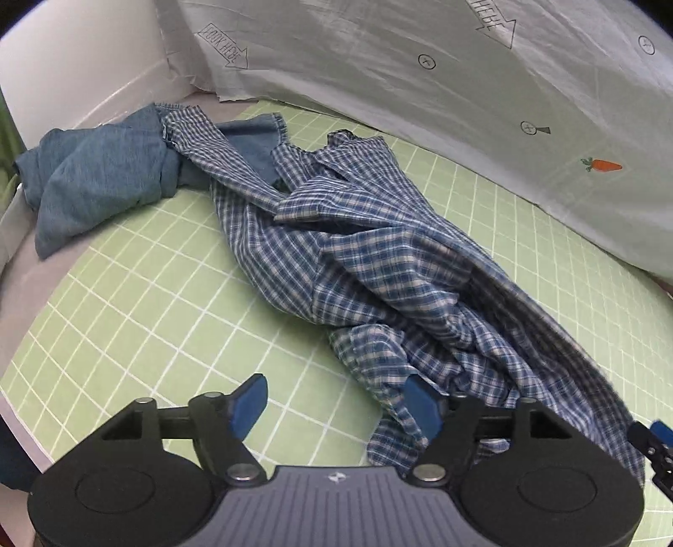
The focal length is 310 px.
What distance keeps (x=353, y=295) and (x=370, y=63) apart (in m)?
0.426

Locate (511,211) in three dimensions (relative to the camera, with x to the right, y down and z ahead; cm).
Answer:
(27.5, -14.3, 41.8)

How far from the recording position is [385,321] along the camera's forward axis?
21.5 cm

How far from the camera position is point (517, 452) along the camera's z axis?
59 mm

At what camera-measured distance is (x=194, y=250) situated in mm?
318

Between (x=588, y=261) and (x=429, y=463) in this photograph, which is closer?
(x=429, y=463)

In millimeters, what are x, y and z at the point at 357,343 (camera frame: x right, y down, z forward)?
(15, 27, 212)

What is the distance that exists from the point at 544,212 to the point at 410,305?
435 mm

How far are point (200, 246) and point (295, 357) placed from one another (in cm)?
16.8

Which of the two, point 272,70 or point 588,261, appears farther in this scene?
point 272,70

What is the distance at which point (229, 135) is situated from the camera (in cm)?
43.5

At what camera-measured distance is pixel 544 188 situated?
42.2cm

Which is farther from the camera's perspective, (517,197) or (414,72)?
(517,197)

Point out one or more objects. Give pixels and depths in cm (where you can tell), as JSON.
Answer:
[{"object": "crumpled blue-and-white checked shirt", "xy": [370, 261], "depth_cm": 19.3}, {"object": "plain blue garment", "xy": [97, 177], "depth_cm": 29.3}, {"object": "white wall", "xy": [76, 55]}, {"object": "white sheet", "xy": [421, 72], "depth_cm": 37.3}, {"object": "green gridded mat", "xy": [139, 303], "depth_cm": 27.8}]

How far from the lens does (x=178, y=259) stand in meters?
0.310

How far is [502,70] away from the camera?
298 millimetres

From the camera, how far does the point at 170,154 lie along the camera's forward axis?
0.347m

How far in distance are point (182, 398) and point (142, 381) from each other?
0.046m
